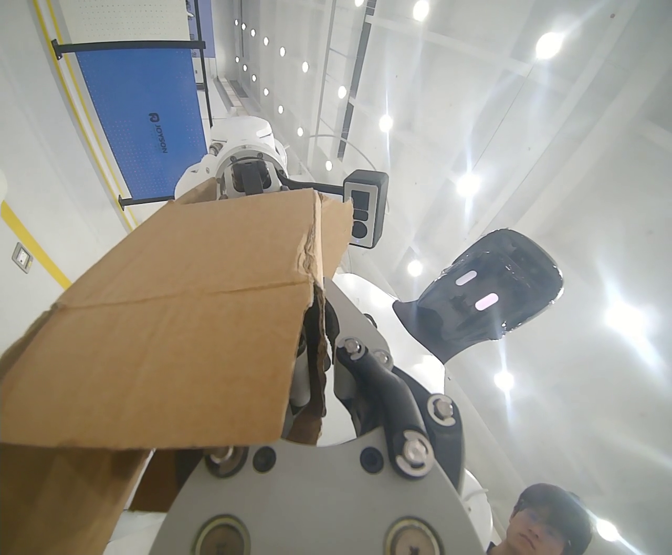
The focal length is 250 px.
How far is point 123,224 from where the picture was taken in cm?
275.7

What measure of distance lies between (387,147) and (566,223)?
3.19 meters

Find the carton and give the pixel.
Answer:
[173, 326]

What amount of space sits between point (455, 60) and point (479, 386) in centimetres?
473.3

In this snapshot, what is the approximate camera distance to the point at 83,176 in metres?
2.02

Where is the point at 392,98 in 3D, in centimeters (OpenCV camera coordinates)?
(126.3, -325.3, 432.5)

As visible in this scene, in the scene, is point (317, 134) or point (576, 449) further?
point (317, 134)

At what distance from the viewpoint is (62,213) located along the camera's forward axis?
63.35 inches

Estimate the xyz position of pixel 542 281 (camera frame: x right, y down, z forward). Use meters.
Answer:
(0.333, 0.000, 0.362)

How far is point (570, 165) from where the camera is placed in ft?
8.14

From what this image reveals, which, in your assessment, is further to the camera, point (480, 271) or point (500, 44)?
point (500, 44)

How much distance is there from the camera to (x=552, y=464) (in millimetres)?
2840

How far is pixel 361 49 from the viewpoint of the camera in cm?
439.7

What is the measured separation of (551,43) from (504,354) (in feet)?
12.44

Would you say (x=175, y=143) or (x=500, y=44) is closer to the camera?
(x=175, y=143)

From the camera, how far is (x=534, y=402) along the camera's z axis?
2916mm

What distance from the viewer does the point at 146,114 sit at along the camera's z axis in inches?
88.14

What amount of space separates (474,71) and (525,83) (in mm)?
731
